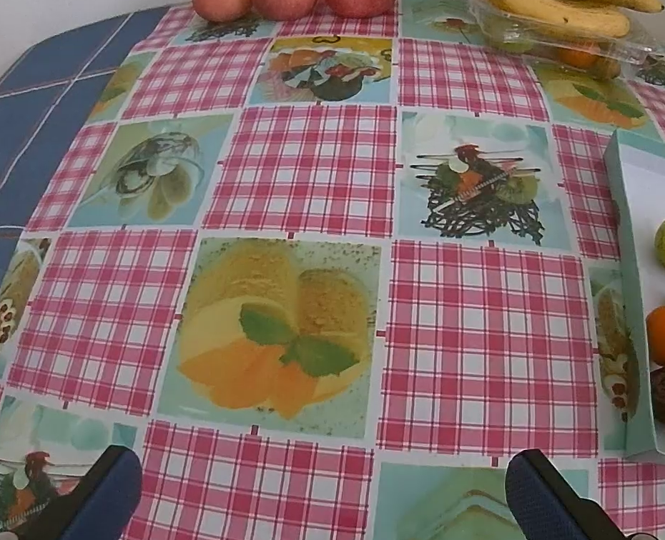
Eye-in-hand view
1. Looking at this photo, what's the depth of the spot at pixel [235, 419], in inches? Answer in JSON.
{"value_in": 8.4}
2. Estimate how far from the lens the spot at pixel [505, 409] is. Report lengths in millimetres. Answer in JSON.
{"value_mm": 207}
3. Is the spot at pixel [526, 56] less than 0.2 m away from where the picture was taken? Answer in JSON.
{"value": false}
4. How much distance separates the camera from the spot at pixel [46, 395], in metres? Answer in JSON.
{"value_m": 0.226}
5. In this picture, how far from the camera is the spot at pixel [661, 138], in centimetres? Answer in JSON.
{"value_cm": 29.8}
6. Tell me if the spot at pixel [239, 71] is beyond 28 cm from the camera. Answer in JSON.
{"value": true}
